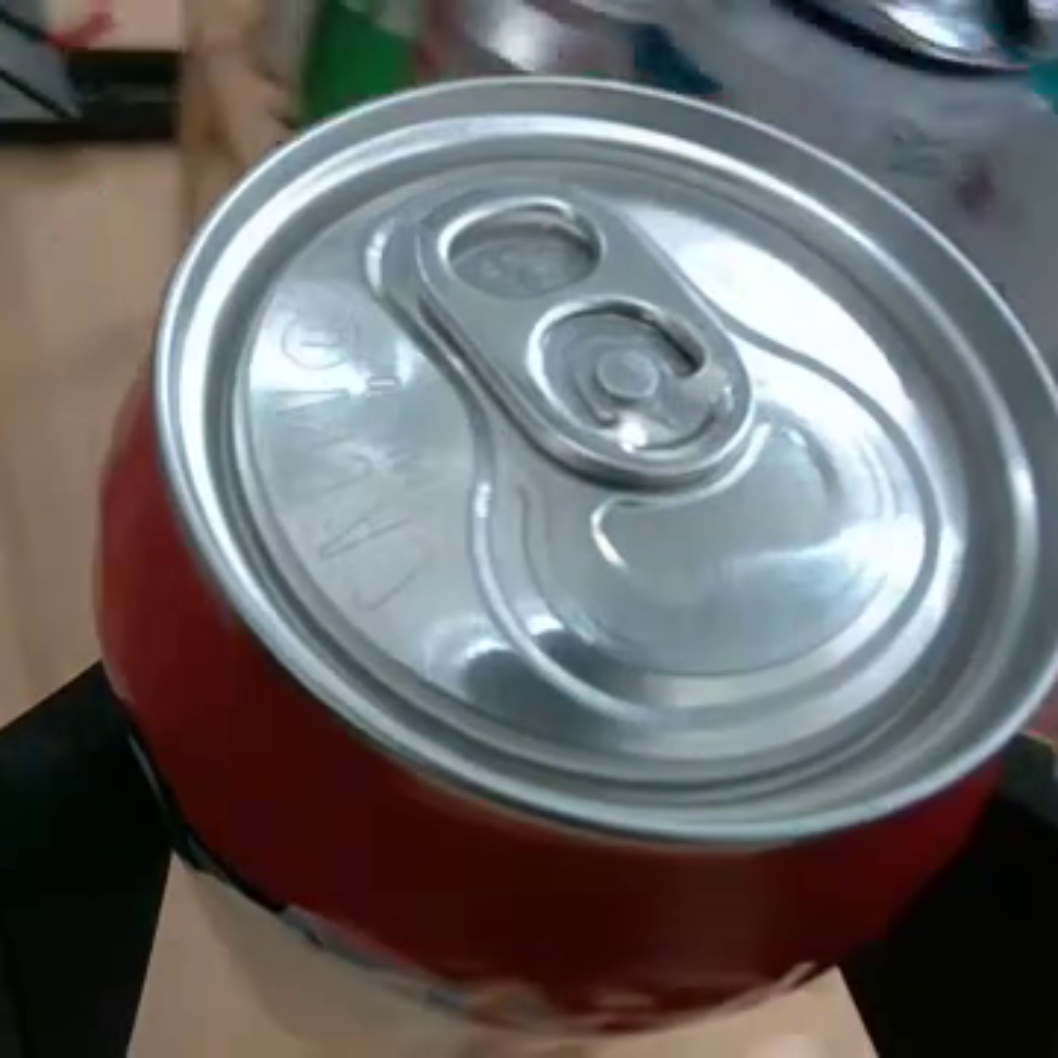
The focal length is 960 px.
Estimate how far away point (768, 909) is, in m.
0.062
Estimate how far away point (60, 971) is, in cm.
7.0
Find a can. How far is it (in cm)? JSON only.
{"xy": [595, 589], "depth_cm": 6.2}
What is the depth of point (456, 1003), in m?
0.067
